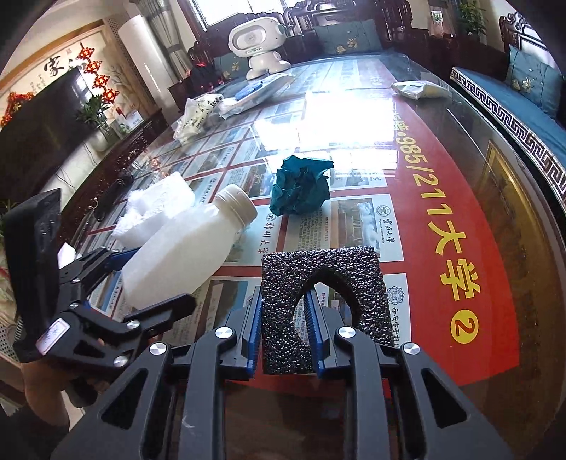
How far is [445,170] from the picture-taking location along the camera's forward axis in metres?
0.178

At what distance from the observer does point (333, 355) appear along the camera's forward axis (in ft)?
0.223

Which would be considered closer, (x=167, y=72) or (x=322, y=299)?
(x=322, y=299)

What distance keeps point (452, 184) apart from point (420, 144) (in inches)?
3.14

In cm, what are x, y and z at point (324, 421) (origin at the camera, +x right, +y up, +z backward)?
(2.6, -11.3, -9.6)

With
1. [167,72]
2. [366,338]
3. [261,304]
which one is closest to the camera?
[366,338]

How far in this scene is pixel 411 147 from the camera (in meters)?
0.215

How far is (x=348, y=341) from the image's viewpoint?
7.1 cm

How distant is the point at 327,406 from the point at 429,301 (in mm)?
96

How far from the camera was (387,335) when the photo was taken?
92 mm

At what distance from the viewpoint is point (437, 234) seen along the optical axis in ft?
0.474

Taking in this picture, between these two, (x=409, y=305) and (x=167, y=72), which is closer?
(x=409, y=305)

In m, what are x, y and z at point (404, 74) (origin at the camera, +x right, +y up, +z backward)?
(0.346, 0.461, -0.410)

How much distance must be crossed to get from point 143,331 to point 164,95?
262.7 centimetres

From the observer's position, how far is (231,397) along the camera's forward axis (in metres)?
0.120

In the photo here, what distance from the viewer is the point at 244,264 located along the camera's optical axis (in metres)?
0.188

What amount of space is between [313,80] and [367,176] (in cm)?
48.8

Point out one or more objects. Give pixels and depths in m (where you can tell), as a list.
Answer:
- black foam (320, 279): 0.113 m
- potted green plant (94, 117)
- long glass-topped table (512, 219)
- dark flat television (38, 141)
